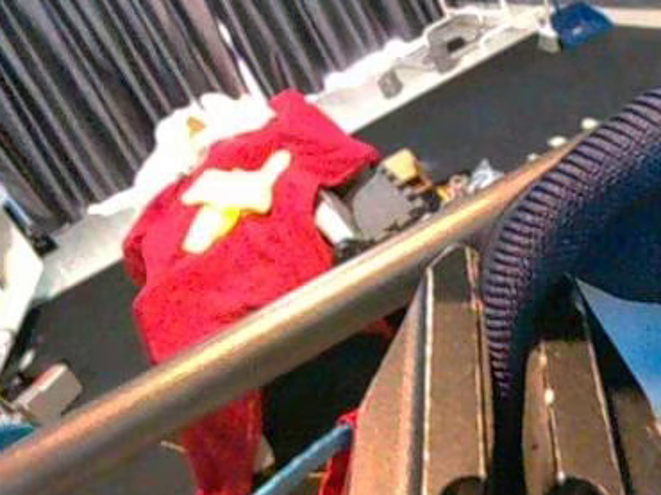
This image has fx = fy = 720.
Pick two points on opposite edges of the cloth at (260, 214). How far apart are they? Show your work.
Real size ~ 52.4 cm
Edge pixels: (135, 315), (354, 140)
Size in pixels = sqrt((354 - 135)**2 + (315 - 140)**2) = 280 px
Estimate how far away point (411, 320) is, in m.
0.079
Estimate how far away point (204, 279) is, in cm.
115.1
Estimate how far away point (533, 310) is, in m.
0.078
